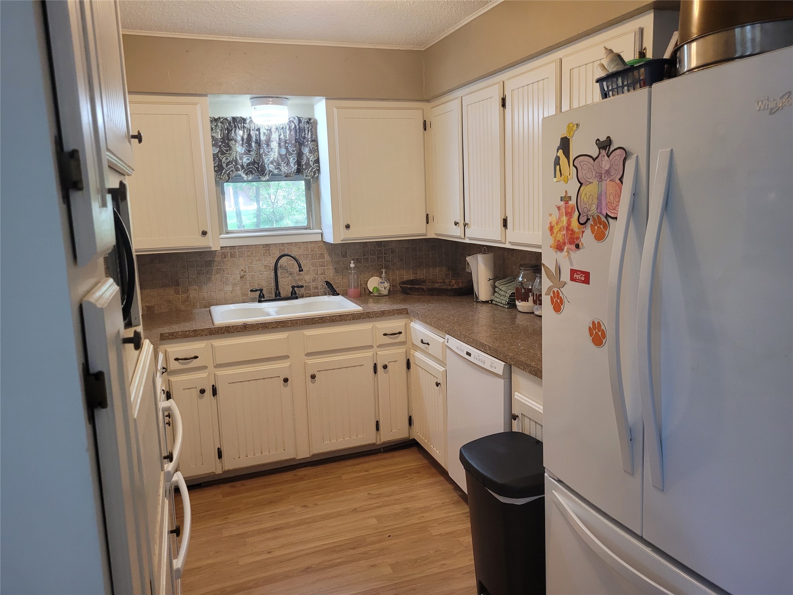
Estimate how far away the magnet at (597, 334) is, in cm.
161.3
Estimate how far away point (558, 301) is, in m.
1.770
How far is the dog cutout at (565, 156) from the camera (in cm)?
167.5
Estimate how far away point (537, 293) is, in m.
3.113
